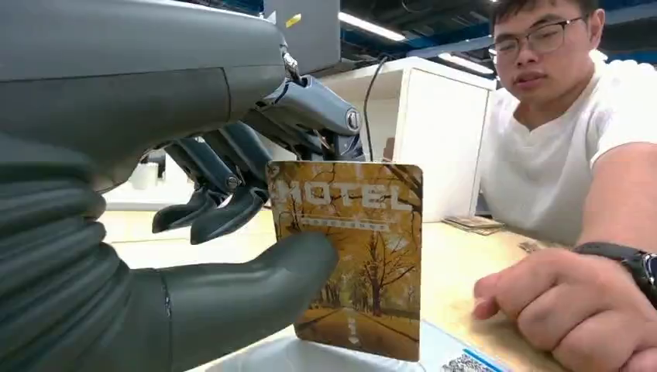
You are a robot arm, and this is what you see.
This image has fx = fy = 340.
Q: Work out how far the spot at pixel x=490, y=95 is from the camera's viewpoint. (Unit: cm) Number only.
A: 58.1
Q: Please determine how far apart the spot at pixel x=543, y=62 and the spot at pixel x=490, y=95 are. (Unit: cm) Number only.
A: 10.4
Q: I want to know how far the spot at pixel x=384, y=153 is from the camera. (Unit: cm) Number only.
A: 75.7
Q: Looking at this photo, what's the depth of the spot at pixel x=543, y=62? (Unit: cm) Number only.
A: 48.4
Q: depth of the spot at pixel x=570, y=119
(Unit: cm) Number only.
A: 50.7
